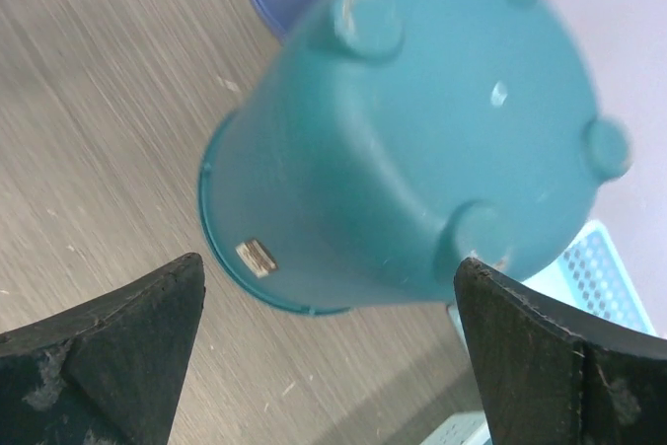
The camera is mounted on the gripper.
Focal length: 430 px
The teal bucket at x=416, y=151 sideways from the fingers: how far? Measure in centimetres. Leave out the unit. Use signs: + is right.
4

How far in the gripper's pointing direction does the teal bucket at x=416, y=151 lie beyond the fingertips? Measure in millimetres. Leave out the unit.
65

